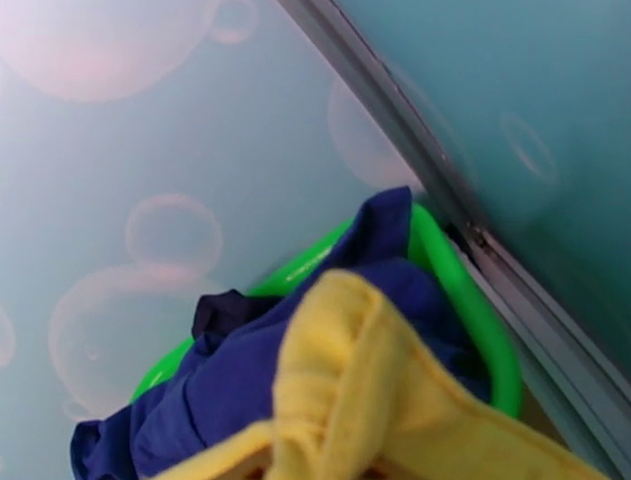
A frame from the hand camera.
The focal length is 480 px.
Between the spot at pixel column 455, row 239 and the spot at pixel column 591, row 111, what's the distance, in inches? approximately 14.1 inches
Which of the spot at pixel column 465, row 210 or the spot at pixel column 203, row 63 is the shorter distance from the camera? the spot at pixel column 203, row 63
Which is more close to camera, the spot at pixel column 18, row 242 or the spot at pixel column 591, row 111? the spot at pixel column 591, row 111
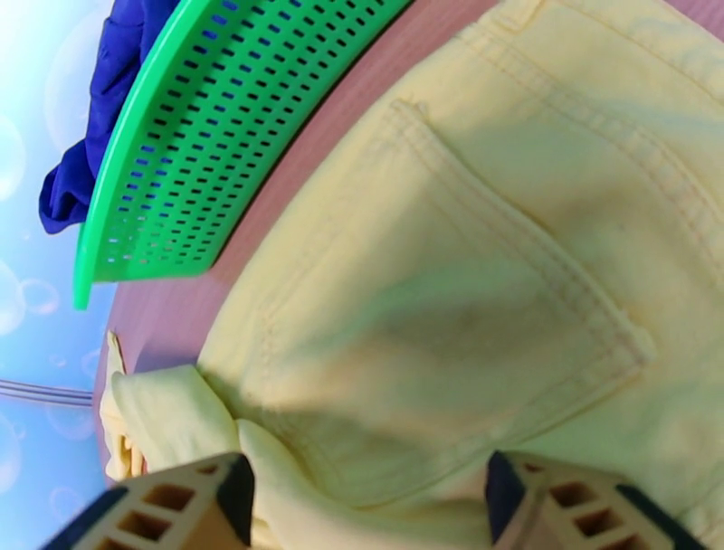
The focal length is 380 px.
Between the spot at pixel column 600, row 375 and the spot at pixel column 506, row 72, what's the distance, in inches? approximately 4.2 inches
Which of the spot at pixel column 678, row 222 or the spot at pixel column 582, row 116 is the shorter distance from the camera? the spot at pixel column 678, row 222
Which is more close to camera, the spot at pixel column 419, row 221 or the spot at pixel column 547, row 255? the spot at pixel column 547, row 255
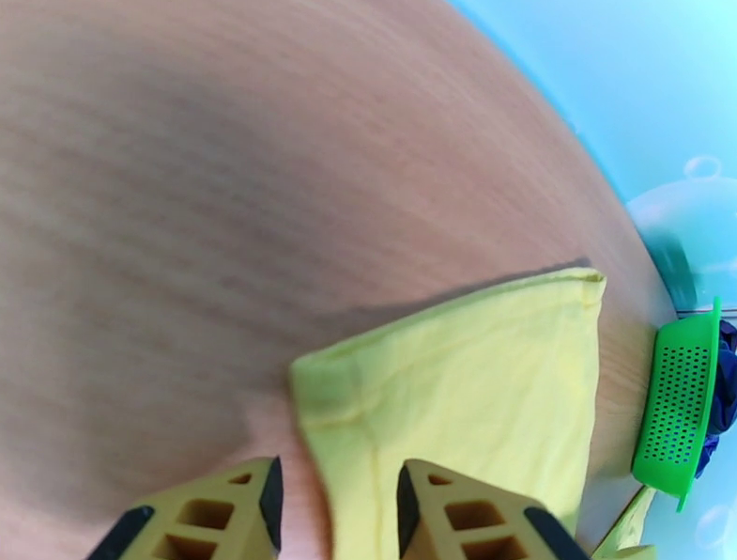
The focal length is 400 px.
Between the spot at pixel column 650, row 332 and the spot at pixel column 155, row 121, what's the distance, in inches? approximately 17.1 inches
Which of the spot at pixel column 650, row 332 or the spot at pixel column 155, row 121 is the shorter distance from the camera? the spot at pixel column 155, row 121
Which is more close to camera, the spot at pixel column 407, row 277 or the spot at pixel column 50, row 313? the spot at pixel column 50, row 313
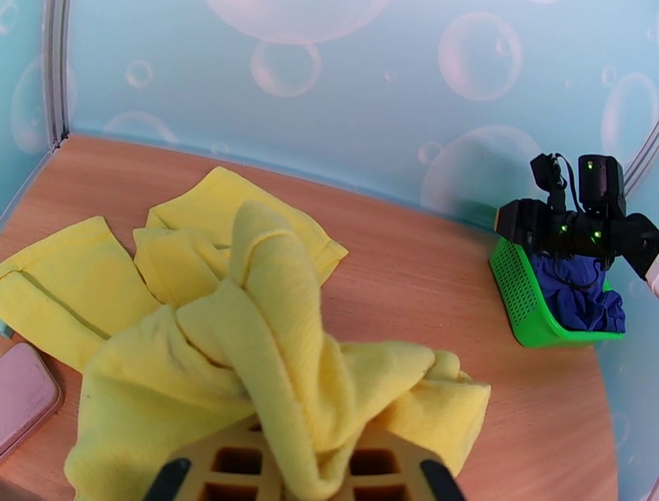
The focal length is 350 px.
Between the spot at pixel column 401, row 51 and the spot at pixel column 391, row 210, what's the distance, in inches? approximately 10.2 inches
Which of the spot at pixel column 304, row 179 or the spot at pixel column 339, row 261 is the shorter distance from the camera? the spot at pixel column 339, row 261
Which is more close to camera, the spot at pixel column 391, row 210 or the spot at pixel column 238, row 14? the spot at pixel column 238, row 14
